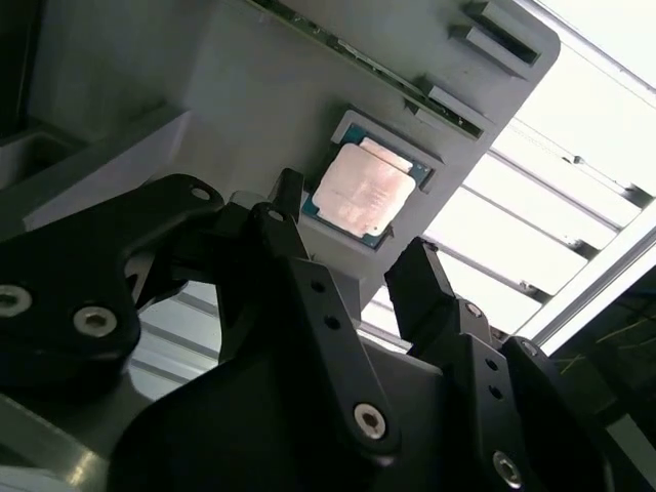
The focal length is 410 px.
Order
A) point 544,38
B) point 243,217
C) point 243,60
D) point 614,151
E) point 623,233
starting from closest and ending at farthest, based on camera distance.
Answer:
point 243,217 < point 544,38 < point 243,60 < point 614,151 < point 623,233

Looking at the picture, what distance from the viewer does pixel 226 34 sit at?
18.6cm

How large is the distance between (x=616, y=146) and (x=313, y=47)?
0.547 feet

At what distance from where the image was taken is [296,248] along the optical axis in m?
0.102

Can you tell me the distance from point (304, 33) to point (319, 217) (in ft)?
0.293

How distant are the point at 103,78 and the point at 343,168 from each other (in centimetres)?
12.6

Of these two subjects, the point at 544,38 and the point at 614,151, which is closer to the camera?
the point at 544,38

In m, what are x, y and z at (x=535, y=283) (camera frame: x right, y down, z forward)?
(0.133, 0.025, 0.257)

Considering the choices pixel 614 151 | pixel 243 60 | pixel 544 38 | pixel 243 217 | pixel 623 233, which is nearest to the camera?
pixel 243 217

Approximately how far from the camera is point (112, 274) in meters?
0.070

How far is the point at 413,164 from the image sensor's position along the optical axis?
20.3 cm

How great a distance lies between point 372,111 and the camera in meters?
0.201

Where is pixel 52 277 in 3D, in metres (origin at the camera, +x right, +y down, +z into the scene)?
(-0.044, 0.005, 0.064)

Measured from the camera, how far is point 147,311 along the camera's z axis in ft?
0.912

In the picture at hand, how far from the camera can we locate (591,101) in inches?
7.95

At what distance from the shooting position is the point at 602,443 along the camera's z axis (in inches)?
3.34

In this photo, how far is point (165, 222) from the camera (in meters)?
0.089

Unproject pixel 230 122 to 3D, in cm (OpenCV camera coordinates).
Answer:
(-4.9, -6.2, 20.6)

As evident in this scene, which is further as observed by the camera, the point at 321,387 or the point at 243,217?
the point at 243,217

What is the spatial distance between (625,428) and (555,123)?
1740 millimetres

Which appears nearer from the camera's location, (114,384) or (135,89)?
(114,384)

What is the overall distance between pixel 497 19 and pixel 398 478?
168 mm

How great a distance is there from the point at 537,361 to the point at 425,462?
55mm
